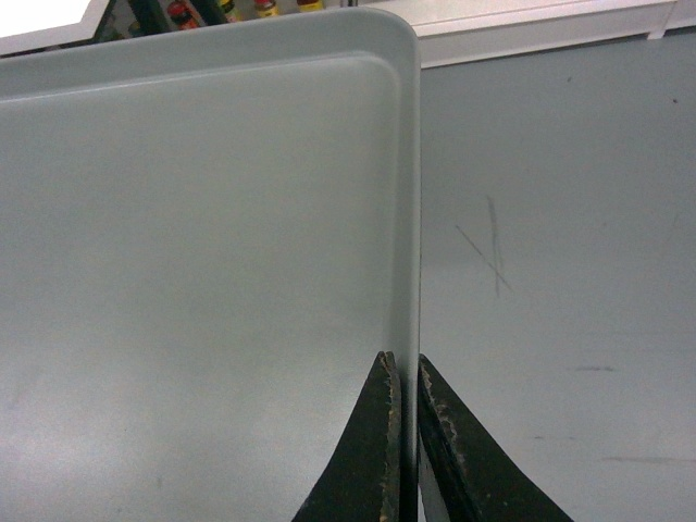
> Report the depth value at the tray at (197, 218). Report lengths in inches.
6 inches
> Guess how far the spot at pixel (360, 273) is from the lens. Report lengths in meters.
0.12 meters
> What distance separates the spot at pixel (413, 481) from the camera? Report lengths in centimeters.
9 centimeters
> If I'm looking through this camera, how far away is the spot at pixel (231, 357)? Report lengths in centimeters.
12 centimeters
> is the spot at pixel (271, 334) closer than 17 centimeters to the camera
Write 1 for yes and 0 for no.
1
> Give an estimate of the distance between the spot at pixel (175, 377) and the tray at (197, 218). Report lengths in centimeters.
5 centimeters
